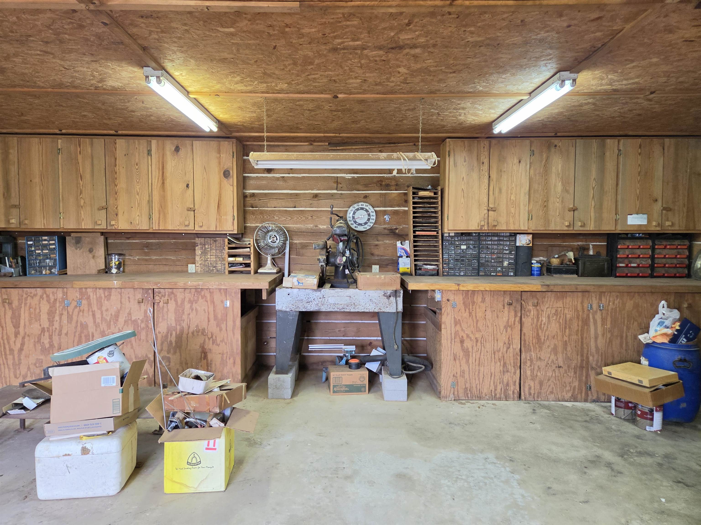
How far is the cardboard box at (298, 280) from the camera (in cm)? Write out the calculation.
Opposite edges: (283, 281), (318, 281)
True size ≈ 31.5 cm
Size in pixels = 318 − 283 = 35 px
Focal length ≈ 470 px
Distance from the camera = focal length × true size / size in pixels = 470 × 31.5 / 35 = 423.0 cm
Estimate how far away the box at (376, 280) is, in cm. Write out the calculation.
Opposite edges: (356, 280), (400, 280)
True size ≈ 39.9 cm
Size in pixels = 400 − 356 = 44 px
Distance from the camera = focal length × true size / size in pixels = 470 × 39.9 / 44 = 426.2 cm
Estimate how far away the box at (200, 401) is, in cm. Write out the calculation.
Opposite edges: (164, 408), (246, 394)
True size ≈ 50.4 cm
Size in pixels = √((246 − 164)² + (408 − 394)²) = 83 px
Distance from the camera = focal length × true size / size in pixels = 470 × 50.4 / 83 = 285.4 cm
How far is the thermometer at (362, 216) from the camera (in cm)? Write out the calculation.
Opposite edges: (361, 202), (361, 231)
True size ≈ 30.8 cm
Size in pixels = 231 − 202 = 29 px
Distance from the camera = focal length × true size / size in pixels = 470 × 30.8 / 29 = 499.2 cm
